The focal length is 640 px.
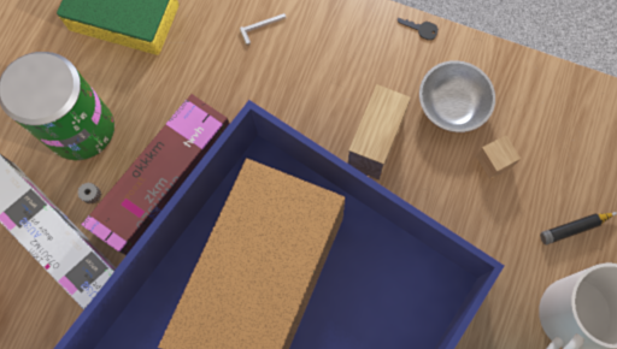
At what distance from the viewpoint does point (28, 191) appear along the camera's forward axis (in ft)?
2.183

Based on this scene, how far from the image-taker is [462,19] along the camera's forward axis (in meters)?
1.711

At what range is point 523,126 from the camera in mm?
714

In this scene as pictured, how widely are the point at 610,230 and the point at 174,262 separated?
0.473 metres

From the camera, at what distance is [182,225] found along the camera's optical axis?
0.671m

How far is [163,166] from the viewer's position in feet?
2.199

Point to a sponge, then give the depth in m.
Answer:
(118, 7), 0.730 m

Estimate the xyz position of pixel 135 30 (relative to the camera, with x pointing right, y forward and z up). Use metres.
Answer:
(-0.185, 0.721, 0.155)

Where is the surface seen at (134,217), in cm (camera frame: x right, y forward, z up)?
(-17.2, 65.5, -4.3)

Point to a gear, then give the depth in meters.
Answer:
(86,194), 0.696 meters

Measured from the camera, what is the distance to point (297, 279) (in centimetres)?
57.6

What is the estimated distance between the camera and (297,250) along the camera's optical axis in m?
0.584

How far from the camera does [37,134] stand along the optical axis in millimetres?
639

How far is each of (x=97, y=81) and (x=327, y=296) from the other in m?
0.352
